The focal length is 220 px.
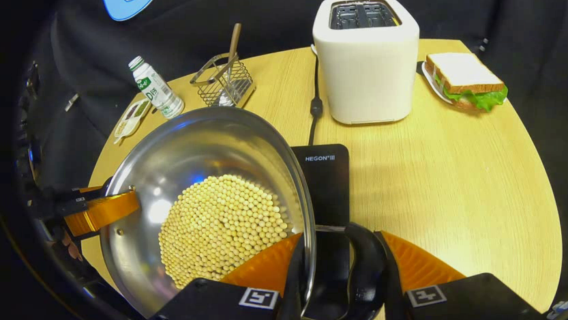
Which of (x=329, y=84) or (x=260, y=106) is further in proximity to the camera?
(x=260, y=106)

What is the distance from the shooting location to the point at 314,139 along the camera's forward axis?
323 mm

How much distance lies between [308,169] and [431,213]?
0.15m

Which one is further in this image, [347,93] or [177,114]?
[177,114]

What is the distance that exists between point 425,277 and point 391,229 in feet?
0.51

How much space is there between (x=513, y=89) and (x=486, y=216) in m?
0.66

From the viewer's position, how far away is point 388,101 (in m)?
0.24

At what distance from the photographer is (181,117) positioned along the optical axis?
0.22 metres

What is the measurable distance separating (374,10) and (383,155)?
0.24 metres

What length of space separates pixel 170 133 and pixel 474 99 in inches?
15.58

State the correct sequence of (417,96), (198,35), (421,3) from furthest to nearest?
(198,35), (421,3), (417,96)

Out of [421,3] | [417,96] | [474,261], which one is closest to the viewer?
[474,261]

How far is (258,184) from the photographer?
0.21 m

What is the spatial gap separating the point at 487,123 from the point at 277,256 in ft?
1.11

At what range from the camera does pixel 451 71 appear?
231 millimetres

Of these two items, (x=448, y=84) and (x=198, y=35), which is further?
(x=198, y=35)

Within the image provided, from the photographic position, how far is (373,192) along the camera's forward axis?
9.55 inches

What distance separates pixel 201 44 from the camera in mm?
635

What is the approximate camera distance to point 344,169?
0.739 feet

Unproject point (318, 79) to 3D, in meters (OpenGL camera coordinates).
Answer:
(0.064, 0.181, -0.405)

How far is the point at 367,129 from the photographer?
29.4 cm

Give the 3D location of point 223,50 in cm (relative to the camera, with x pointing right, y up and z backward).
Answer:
(-23.4, 41.2, -65.5)

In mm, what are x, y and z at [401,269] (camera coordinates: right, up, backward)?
(50, -60, -80)
